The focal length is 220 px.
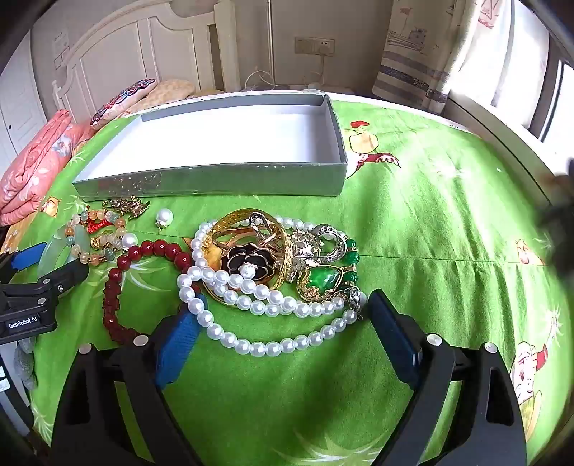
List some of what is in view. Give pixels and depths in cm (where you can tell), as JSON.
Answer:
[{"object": "grey box", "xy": [215, 179], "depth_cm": 16.0}, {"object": "green gem pendant", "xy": [321, 281], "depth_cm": 11.9}, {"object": "single pearl earring", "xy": [164, 217], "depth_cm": 14.7}, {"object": "white pearl necklace", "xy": [266, 308]}, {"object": "window", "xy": [553, 90]}]

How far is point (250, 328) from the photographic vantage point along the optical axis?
4.35 inches

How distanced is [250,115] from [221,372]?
289 millimetres

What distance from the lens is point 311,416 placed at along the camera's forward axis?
81 millimetres

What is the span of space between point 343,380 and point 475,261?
0.445 feet

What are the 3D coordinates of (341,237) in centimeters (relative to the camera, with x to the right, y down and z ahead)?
(3.1, 0.0, 13.0)

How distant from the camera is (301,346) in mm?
102

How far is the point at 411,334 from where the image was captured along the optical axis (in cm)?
7.1

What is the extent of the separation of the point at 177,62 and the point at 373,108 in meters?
1.03

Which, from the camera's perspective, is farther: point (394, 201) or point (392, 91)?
point (392, 91)

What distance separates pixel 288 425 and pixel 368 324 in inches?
2.70

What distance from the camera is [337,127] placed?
0.598 feet

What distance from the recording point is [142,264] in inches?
5.27

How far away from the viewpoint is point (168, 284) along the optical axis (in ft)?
0.41

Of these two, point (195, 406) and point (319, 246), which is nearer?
point (195, 406)

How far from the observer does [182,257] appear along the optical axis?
127 mm

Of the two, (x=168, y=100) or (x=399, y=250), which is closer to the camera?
(x=399, y=250)

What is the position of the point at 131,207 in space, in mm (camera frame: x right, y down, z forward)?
(-141, -26, 160)
